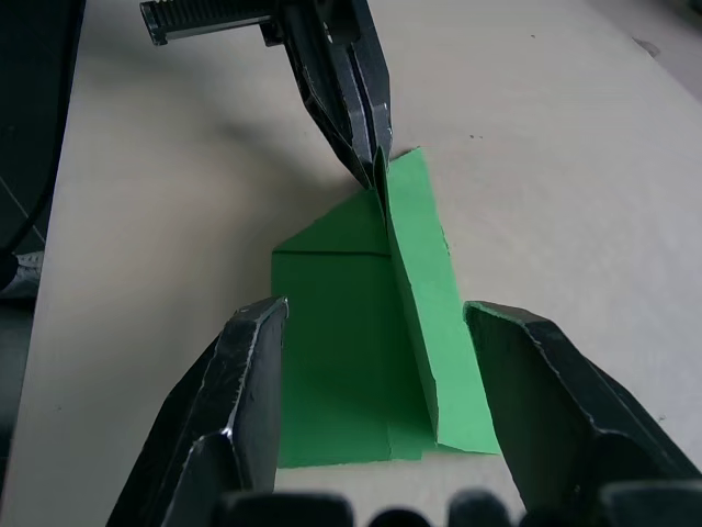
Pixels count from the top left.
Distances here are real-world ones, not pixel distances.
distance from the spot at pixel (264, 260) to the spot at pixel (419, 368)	7 centimetres
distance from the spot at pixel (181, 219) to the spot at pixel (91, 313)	5 centimetres
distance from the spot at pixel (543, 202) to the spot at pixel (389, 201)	8 centimetres
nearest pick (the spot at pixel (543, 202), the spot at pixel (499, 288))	the spot at pixel (499, 288)
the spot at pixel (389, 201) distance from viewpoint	18 centimetres
